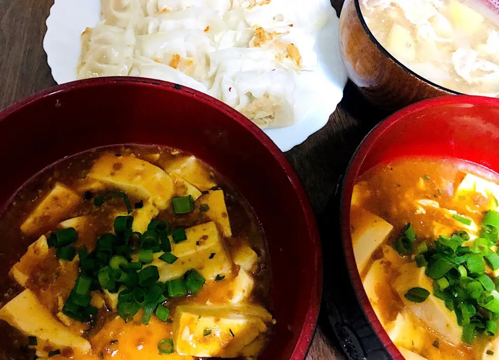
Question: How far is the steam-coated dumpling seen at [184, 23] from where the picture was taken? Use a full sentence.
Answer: The steam-coated dumpling seen at [184, 23] is at a depth of 40.7 centimeters.

